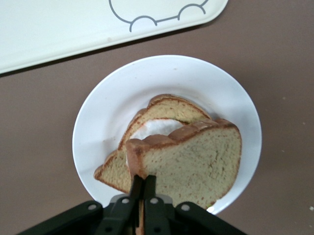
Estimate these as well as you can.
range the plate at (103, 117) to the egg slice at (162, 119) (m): 0.068
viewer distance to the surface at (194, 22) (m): 0.210
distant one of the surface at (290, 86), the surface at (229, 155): surface at (290, 86)
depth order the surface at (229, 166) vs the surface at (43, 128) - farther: surface at (43, 128)
